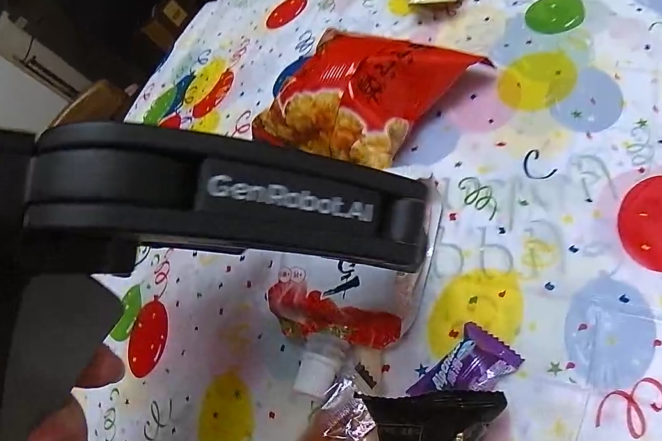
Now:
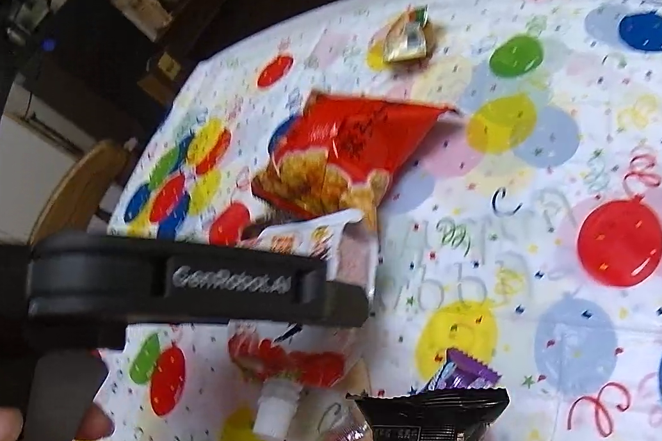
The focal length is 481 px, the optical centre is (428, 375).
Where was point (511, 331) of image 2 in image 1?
[539, 308]
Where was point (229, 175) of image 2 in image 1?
[228, 117]
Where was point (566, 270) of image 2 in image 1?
[604, 246]
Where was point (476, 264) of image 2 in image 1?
[502, 230]
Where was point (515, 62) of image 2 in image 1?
[553, 18]
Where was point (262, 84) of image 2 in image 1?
[271, 25]
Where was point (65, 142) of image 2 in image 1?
[63, 85]
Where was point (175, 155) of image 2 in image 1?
[173, 96]
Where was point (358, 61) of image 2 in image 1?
[378, 5]
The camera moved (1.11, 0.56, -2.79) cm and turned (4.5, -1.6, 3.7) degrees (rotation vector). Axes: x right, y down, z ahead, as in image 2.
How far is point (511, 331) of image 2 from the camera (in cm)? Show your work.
Match in image 1: (539, 308)
Lens distortion: small
With the camera's turn undone = (539, 308) rotated by (-4.5, 1.6, -3.7) degrees = (549, 338)
Disparity in x = 549 - 511 = 38 px
Pixels from centre = 549 - 428 = 121 px
Depth = (focal length × move right - pixels from centre × move ahead) / disparity = (481 × 1.11 - 121 × (-2.79)) / 38 = (533.91 - (-337.59)) / 38 = 871.5 / 38 = 22.9 cm
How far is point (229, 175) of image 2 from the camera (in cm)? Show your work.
Match in image 1: (228, 117)
Lens distortion: too large to triangulate
Depth by eye ≈ 33.9 cm
